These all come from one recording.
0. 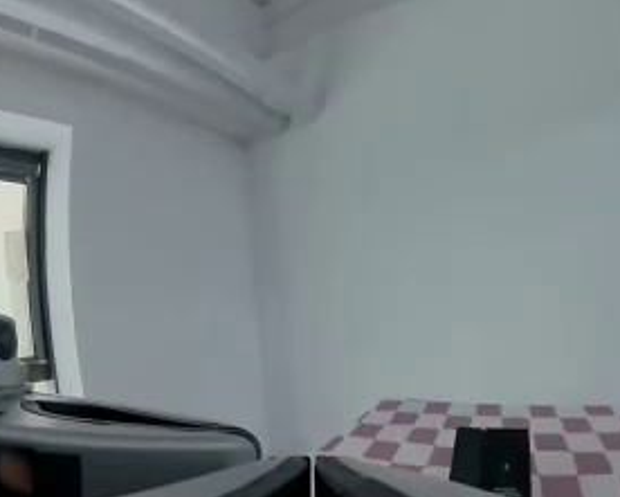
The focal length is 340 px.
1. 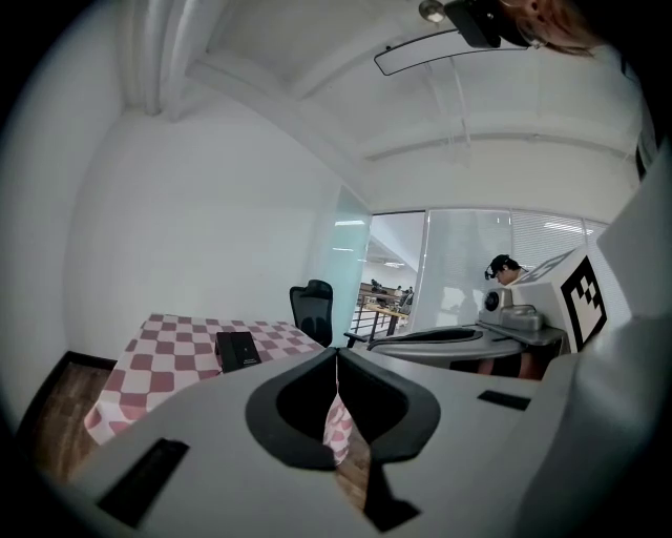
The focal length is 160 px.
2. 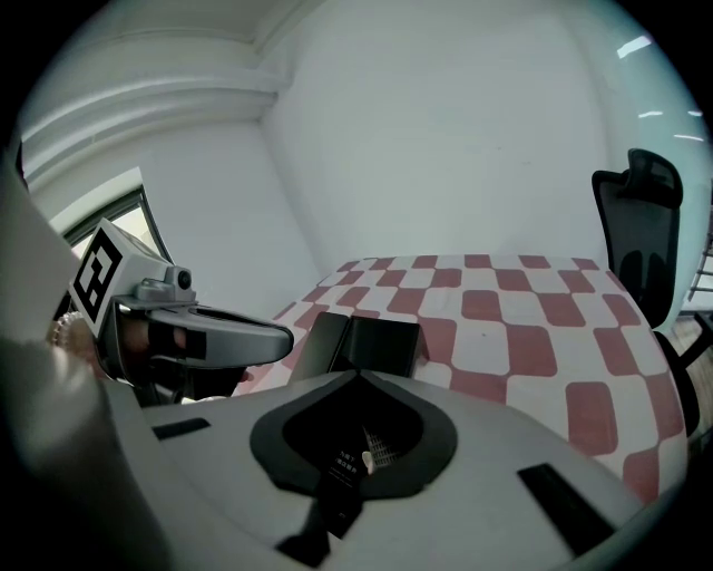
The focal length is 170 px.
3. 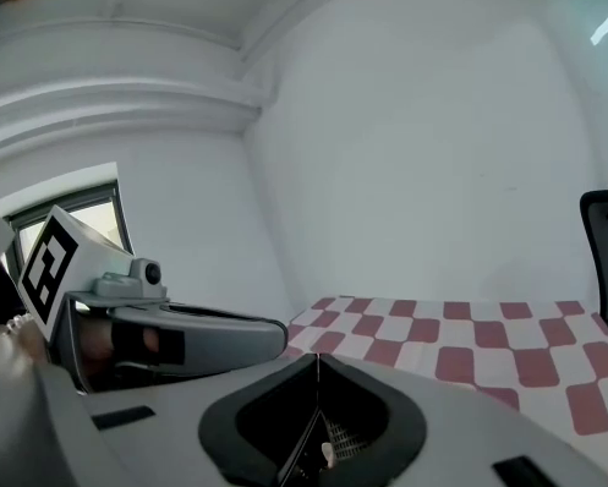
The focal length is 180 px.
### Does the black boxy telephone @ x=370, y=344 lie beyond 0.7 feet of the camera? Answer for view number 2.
no

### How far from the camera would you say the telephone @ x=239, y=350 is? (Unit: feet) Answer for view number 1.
1.4 feet

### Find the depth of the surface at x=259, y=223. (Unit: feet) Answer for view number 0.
6.4 feet

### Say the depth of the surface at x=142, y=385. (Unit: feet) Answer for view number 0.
4.0 feet

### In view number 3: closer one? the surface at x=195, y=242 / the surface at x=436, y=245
the surface at x=436, y=245

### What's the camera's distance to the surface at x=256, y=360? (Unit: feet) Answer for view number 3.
0.3 feet

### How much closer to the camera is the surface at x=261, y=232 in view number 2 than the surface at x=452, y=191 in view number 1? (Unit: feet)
1.9 feet

